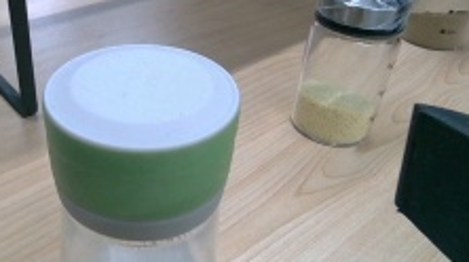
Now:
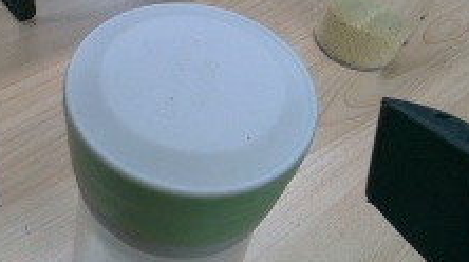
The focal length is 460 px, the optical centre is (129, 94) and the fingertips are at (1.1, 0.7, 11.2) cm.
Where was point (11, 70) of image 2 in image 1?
[13, 157]
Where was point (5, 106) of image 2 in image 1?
[5, 187]
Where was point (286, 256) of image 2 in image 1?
out of view
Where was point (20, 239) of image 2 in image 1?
out of view
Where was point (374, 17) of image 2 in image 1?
[340, 97]
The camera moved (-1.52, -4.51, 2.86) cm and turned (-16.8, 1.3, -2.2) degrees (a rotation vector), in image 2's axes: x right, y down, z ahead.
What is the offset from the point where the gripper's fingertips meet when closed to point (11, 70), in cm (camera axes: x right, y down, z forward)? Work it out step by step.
In image 1: (13, 157)
Lens distortion: small
Corrected for the turn = (13, 157) rotated by (16.8, -1.3, 2.2) degrees = (1, 16)
Disparity in y = 16 − 70 = -54 px
Pixels from centre = 16 − 94 = -78 px
Depth = (focal length × move down − pixels from centre × move ahead) / disparity = (460 × (-4.51) − (-78) × 2.86) / (-54) = (-2074.6 − (-223.08)) / (-54) = -1851.52 / (-54) = 34.3 cm
Right of the camera = (x − centre x) × depth / focal length = (11 − 129) × 34.3 / 460 = -8.8 cm
Down from the camera = (y − centre y) × depth / focal length = (70 − 94) × 34.3 / 460 = -1.8 cm
From the fingertips = (right, down, depth) − fingertips = (-8.8, -1.8, 34.3) − (1.1, 0.7, 11.2) = (-9.9, -2.5, 23.1) cm
Would the fingertips close on that exact spot? no
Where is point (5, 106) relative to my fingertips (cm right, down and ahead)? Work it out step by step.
In image 1: (5, 187)
Lens distortion: small
Corrected for the turn = (5, 187) rotated by (16.8, -1.3, 2.2) degrees = (-5, 46)
Disparity in y = 46 − 106 = -60 px
Pixels from centre = 46 − 94 = -48 px
Depth = (focal length × move down − pixels from centre × move ahead) / disparity = (460 × (-4.51) − (-48) × 2.86) / (-60) = (-2074.6 − (-137.28)) / (-60) = -1937.32 / (-60) = 32.3 cm
Right of the camera = (x − centre x) × depth / focal length = (5 − 129) × 32.3 / 460 = -8.7 cm
Down from the camera = (y − centre y) × depth / focal length = (106 − 94) × 32.3 / 460 = 0.8 cm
From the fingertips = (right, down, depth) − fingertips = (-8.7, 0.8, 32.3) − (1.1, 0.7, 11.2) = (-9.8, 0.1, 21.1) cm
Would the fingertips close on that exact spot? no
